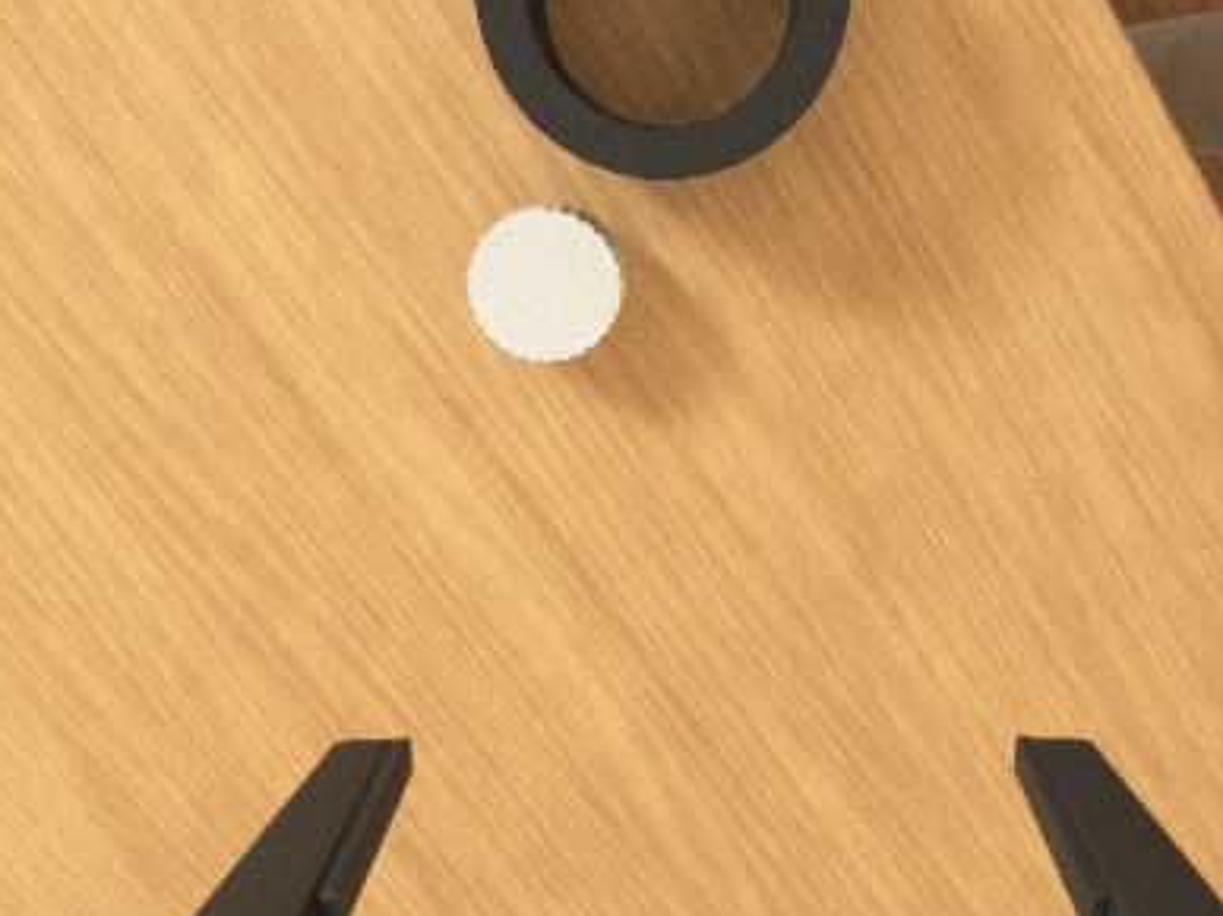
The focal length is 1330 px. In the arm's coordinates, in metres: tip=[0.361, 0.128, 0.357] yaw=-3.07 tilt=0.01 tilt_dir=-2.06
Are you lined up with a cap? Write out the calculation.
Cap: at (548, 282)
Where the gripper would land: (706, 307)
Offset right in the picture ~ -0.048 m
Offset up in the picture ~ 0.011 m
Picture right, in the arm's axes = (cos(yaw), sin(yaw)) = (cos(-3.07), sin(-3.07)) = (-0.997, -0.072)
Picture up, in the arm's axes = (-sin(yaw), cos(yaw)) = (0.072, -0.997)
Move = offset right * picture right + offset up * picture up = -0.048 * (-0.997, -0.072) + 0.011 * (0.072, -0.997) = (0.049, -0.008) m
Target = tip + move = (0.361, 0.128) + (0.049, -0.008) = (0.410, 0.120) m
Distance to move = sqrt(0.049**2 + (-0.008)**2) = 0.050 m
Lined up (within 0.02 m)? 0.050 >= 0.02, so no
